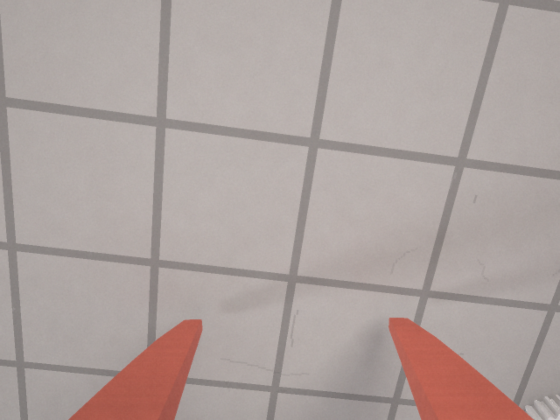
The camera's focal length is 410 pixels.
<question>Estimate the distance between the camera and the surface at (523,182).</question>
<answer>About 13.0 cm</answer>
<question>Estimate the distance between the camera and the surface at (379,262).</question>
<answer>About 13.8 cm</answer>
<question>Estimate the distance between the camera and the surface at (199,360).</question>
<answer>About 14.9 cm</answer>
